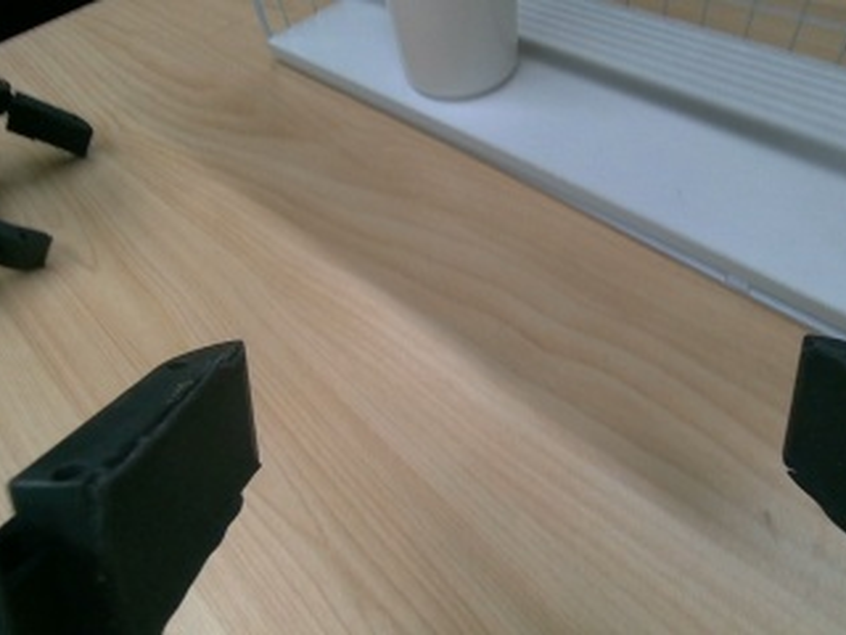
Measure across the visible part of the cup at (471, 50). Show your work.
Real size ~ 6.0 cm
Opposite edges: (400, 50), (516, 50)
Apparent size = 516 - 400 = 116 px
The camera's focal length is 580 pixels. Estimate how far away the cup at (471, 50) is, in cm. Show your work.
Distance = focal length * real size / apparent size = 580 * 6.0 / 116 = 30.0 cm
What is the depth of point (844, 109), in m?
0.272
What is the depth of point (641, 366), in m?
0.209
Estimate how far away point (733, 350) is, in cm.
20.9
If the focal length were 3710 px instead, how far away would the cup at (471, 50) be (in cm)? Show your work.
Distance = focal length * real size / apparent size = 3710 * 6.0 / 116 = 191.9 cm
